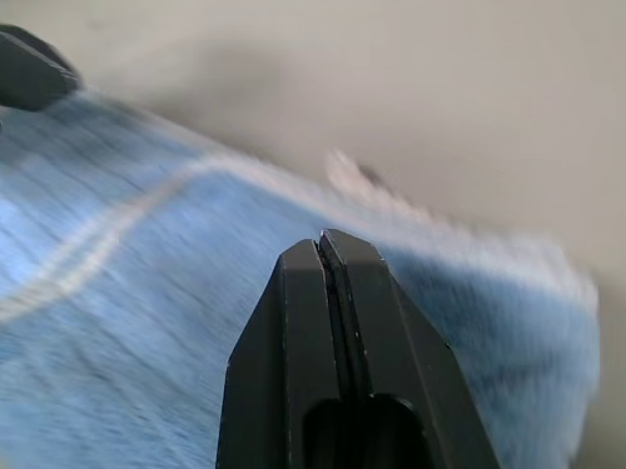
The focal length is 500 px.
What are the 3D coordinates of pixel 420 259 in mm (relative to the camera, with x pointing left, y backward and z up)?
(-25, -118, -6)

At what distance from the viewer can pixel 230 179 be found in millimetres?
166

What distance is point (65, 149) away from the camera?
0.700 ft

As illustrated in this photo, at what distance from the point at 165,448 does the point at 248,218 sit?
0.064m

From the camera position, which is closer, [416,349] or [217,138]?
[416,349]

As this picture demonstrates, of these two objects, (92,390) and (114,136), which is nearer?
(92,390)

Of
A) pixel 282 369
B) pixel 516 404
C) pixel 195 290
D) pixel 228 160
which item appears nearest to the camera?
pixel 282 369

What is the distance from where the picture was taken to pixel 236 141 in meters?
0.198

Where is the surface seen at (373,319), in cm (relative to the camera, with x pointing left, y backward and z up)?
(-0.8, -6.7, -1.1)

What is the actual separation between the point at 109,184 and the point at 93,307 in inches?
2.65

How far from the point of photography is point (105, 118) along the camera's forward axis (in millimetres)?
222

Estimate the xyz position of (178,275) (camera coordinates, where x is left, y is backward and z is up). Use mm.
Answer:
(37, -133, -11)

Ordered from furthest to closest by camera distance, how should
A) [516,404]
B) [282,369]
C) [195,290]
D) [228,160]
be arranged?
1. [228,160]
2. [195,290]
3. [516,404]
4. [282,369]

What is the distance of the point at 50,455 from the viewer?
0.110 m

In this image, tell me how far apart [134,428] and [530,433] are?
0.079m

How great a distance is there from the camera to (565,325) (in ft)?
0.330

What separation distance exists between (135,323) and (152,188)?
6.5 cm

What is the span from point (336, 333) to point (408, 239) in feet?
0.208

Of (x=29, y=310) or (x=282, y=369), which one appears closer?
(x=282, y=369)

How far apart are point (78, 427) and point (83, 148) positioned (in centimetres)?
13.8

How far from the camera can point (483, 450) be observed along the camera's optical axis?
0.058 m

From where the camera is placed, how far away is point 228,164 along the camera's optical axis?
17.3cm

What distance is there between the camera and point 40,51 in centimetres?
18.3
